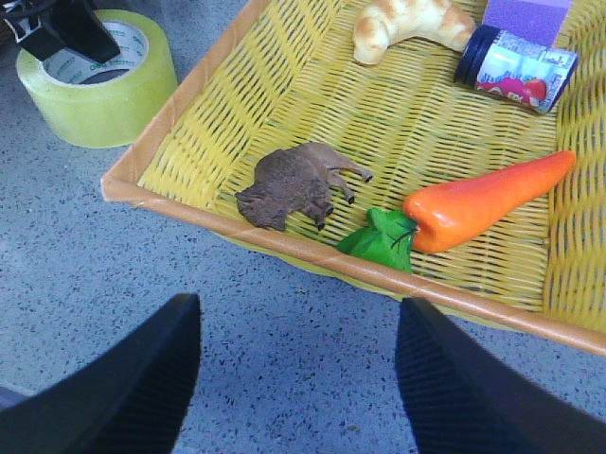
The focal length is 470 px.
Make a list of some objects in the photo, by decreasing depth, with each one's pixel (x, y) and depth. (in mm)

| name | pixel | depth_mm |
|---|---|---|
| toy croissant | [383, 24] | 395 |
| yellow wicker basket | [285, 73] | 382 |
| small jam jar | [502, 63] | 358 |
| clear tape roll | [86, 103] | 336 |
| brown toy animal | [300, 178] | 297 |
| orange toy carrot | [448, 215] | 276 |

